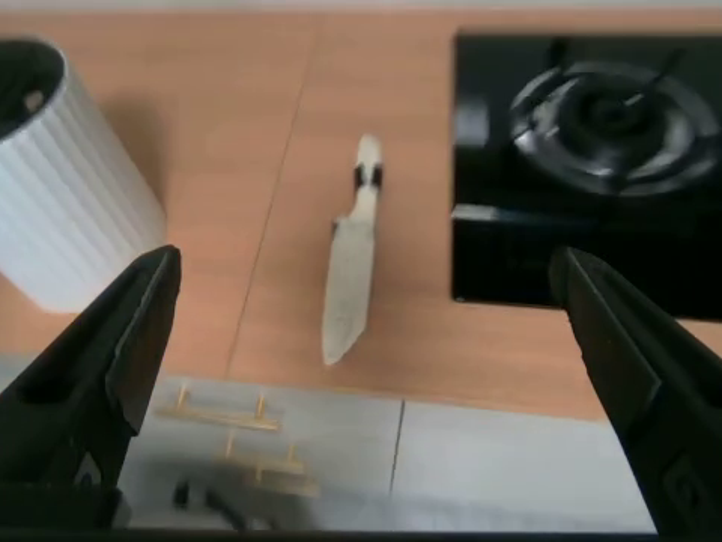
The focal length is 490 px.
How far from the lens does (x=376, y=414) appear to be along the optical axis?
504mm

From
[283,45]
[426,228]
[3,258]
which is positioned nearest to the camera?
[3,258]

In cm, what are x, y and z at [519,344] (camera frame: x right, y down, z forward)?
(13.4, 6.2, 42.5)

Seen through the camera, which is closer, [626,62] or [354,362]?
[354,362]

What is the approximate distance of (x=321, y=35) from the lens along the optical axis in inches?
25.96

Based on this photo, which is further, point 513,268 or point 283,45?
point 283,45

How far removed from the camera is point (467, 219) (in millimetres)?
493

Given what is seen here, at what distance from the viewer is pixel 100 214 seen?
1.310 feet

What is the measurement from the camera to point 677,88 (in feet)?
1.868

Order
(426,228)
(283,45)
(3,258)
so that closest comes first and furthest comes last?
(3,258) < (426,228) < (283,45)

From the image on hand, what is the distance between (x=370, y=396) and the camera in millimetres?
409

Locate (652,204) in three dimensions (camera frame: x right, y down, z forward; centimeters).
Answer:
(28.3, -6.5, 49.4)

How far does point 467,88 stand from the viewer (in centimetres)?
58.6

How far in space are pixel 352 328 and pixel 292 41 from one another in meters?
0.433

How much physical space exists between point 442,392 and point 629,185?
289 mm

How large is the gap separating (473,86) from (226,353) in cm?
41.5

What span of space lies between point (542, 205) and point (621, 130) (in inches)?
4.96

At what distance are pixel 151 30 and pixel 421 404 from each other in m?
0.633

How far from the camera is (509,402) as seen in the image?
1.318 feet

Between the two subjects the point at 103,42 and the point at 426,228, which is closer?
the point at 426,228

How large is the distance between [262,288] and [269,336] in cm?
5.1

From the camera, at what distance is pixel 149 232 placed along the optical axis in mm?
465

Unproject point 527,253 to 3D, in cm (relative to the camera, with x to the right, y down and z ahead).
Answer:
(15.5, -1.6, 47.0)
